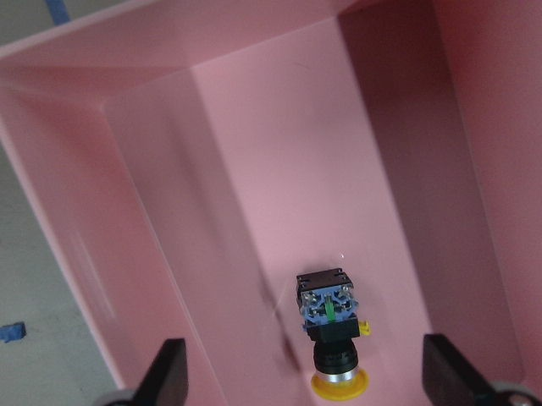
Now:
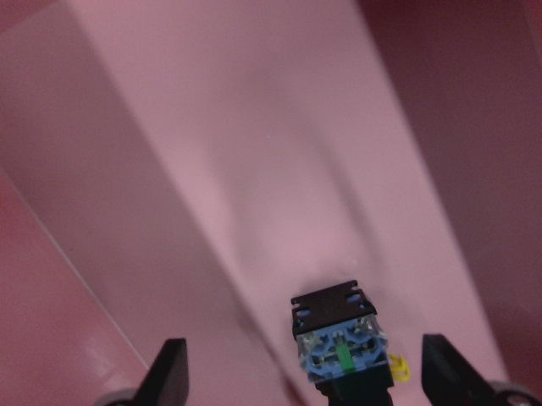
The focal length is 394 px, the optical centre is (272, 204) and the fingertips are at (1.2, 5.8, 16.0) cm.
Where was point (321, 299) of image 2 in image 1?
[318, 275]
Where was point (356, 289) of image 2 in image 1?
[341, 272]
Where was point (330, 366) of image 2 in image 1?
[320, 316]
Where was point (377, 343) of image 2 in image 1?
[351, 304]
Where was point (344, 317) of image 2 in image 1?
[333, 284]
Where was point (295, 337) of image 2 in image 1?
[299, 295]
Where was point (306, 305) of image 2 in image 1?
[307, 279]
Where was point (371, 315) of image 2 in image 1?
[350, 286]
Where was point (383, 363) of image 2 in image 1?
[354, 318]
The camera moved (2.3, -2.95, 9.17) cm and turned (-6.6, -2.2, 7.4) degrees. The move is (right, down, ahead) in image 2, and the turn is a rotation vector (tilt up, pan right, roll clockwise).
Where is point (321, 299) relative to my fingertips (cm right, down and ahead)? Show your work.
In image 1: (318, 275)
Lens distortion: small
Without the rotation = (318, 275) rotated by (6.6, 2.2, -7.4) degrees = (338, 222)
Shift in y = 222 - 299 = -77 px
Pixels from centre = 222 - 204 = 18 px
Depth = (focal length · move down - pixels from centre · move ahead) / shift = (394 · (-2.95) - 18 · 9.17) / (-77) = (-1162.3 - 165.06) / (-77) = -1327.36 / (-77) = 17.2 cm
Right of the camera = (x - centre x) · depth / focal length = (321 - 272) · 17.2 / 394 = 2.1 cm
Down from the camera = (y - centre y) · depth / focal length = (299 - 204) · 17.2 / 394 = 4.1 cm
From the fingertips = (right, down, depth) - fingertips = (2.1, 4.1, 17.2) - (1.2, 5.8, 16.0) = (0.9, -1.7, 1.2) cm
Would closing now pinch that exact spot? maybe
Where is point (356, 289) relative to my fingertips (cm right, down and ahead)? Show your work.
In image 1: (341, 272)
Lens distortion: small
Without the rotation = (341, 272) rotated by (6.6, 2.2, -7.4) degrees = (361, 216)
Shift in y = 216 - 289 = -73 px
Pixels from centre = 216 - 204 = 12 px
Depth = (focal length · move down - pixels from centre · move ahead) / shift = (394 · (-2.95) - 12 · 9.17) / (-73) = (-1162.3 - 110.04) / (-73) = -1272.34 / (-73) = 17.4 cm
Right of the camera = (x - centre x) · depth / focal length = (356 - 272) · 17.4 / 394 = 3.7 cm
Down from the camera = (y - centre y) · depth / focal length = (289 - 204) · 17.4 / 394 = 3.8 cm
From the fingertips = (right, down, depth) - fingertips = (3.7, 3.8, 17.4) - (1.2, 5.8, 16.0) = (2.5, -2.0, 1.4) cm
Would closing now pinch that exact spot? no
